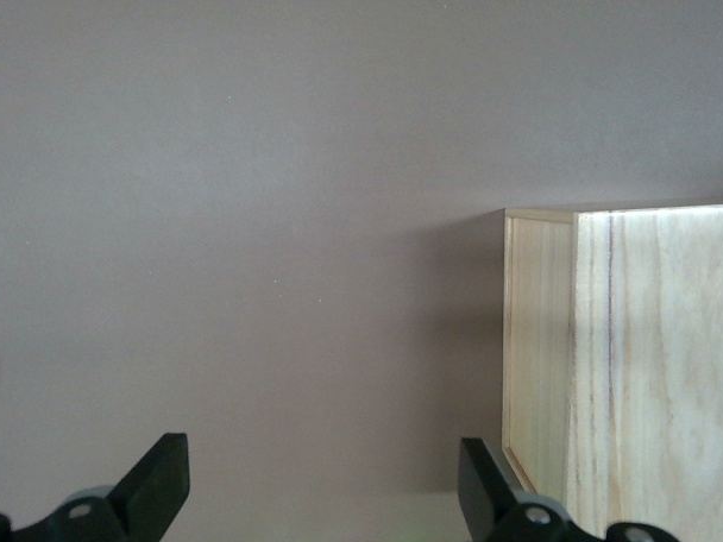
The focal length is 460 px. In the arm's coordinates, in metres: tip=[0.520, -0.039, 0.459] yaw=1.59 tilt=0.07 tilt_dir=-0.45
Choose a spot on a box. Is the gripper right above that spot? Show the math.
Box: at (616, 382)
Spot straight below the gripper: (356, 286)
Offset right in the image ≈ 0.243 m
Offset up in the image ≈ -0.063 m
Image right, in the arm's axes = (cos(yaw), sin(yaw)) = (cos(1.59), sin(1.59)) = (-0.019, 1.000)
Image up, in the arm's axes = (-sin(yaw), cos(yaw)) = (-1.000, -0.019)
Move = offset right × image right + offset up × image up = 0.243 × (-0.019, 1.000) + (-0.063) × (-1.000, -0.019) = (0.058, 0.244) m
Target = tip + move = (0.520, -0.039) + (0.058, 0.244) = (0.578, 0.205) m
Distance to move = √(0.058² + 0.244²) = 0.251 m
Lined up (within 0.02 m)? 0.251 ≥ 0.02, so no
